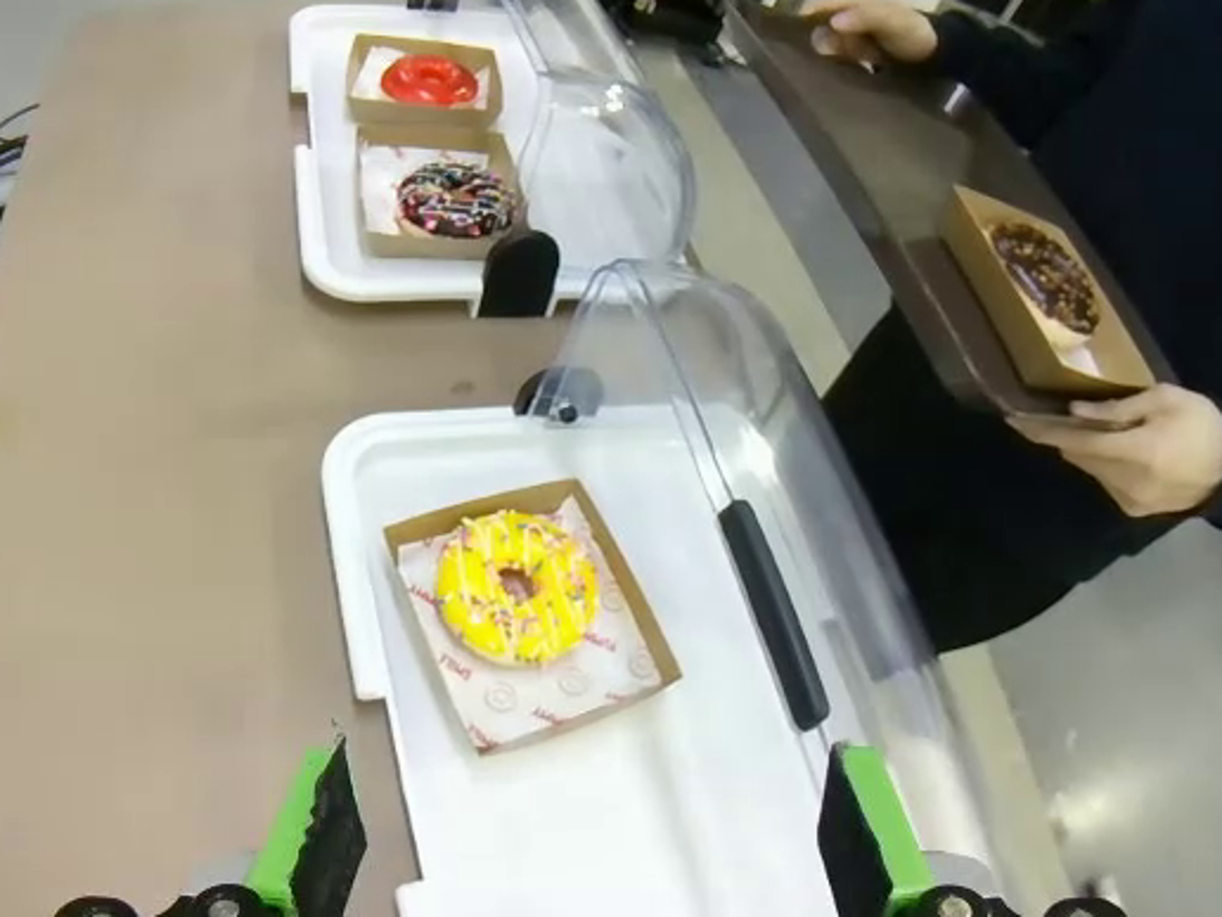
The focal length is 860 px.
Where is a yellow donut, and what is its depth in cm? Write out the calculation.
Pixel: (515, 586)
Edge pixels: (436, 587), (595, 587)
Size in the image = 595 - 436 = 159 px
True size ≈ 9.1 cm
Distance = focal length · true size / size in the image = 860 · 9.1 / 159 = 49.2 cm
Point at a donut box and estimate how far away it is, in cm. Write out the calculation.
Pixel: (621, 664)
Edge pixels: (476, 500), (578, 724)
Size in the image = √((578 - 476)² + (724 - 500)²) = 246 px
True size ≈ 14.2 cm
Distance = focal length · true size / size in the image = 860 · 14.2 / 246 = 49.6 cm
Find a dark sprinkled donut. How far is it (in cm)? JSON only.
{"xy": [446, 200], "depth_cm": 61.9}
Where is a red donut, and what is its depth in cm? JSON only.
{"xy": [432, 81], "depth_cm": 72.0}
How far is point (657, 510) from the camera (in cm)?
56.4
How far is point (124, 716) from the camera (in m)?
0.411
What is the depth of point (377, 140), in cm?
66.9
